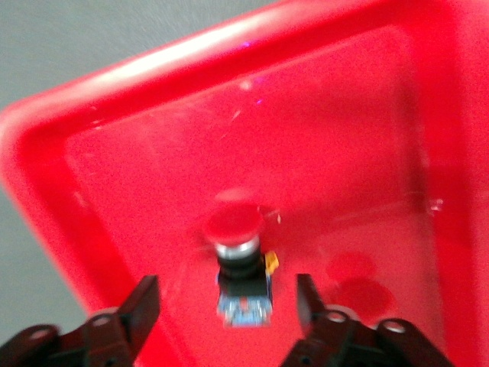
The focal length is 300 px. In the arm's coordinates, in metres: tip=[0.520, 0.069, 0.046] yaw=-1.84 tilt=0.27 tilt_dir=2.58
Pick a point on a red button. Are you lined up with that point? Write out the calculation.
Red button: pixel (241, 261)
Going straight down, the gripper lands at: (233, 271)
Offset right in the picture ≈ 0.005 m
Offset up in the picture ≈ 0.009 m
Picture right, in the arm's axes = (cos(yaw), sin(yaw)) = (cos(-1.84), sin(-1.84)) = (-0.266, -0.964)
Picture up, in the arm's axes = (-sin(yaw), cos(yaw)) = (0.964, -0.266)
Move = offset right × picture right + offset up × picture up = 0.005 × (-0.266, -0.964) + 0.009 × (0.964, -0.266) = (0.007, -0.007) m
Target = tip + move = (0.520, 0.069) + (0.007, -0.007) = (0.527, 0.062) m
Distance to move = √(0.007² + (-0.007)²) = 0.010 m
Lined up (within 0.02 m)? 0.010 < 0.02, so yes
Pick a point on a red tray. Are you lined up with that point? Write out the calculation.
Red tray: pixel (114, 92)
Going straight down, the gripper lands at: (233, 271)
Offset right in the picture ≈ -0.059 m
Offset up in the picture ≈ 0.110 m
Picture right, in the arm's axes = (cos(yaw), sin(yaw)) = (cos(-1.84), sin(-1.84)) = (-0.266, -0.964)
Picture up, in the arm's axes = (-sin(yaw), cos(yaw)) = (0.964, -0.266)
Move = offset right × picture right + offset up × picture up = -0.059 × (-0.266, -0.964) + 0.110 × (0.964, -0.266) = (0.122, 0.028) m
Target = tip + move = (0.520, 0.069) + (0.122, 0.028) = (0.642, 0.097) m
Distance to move = √(0.122² + 0.028²) = 0.125 m
Lined up (within 0.02 m)? 0.125 ≥ 0.02, so no
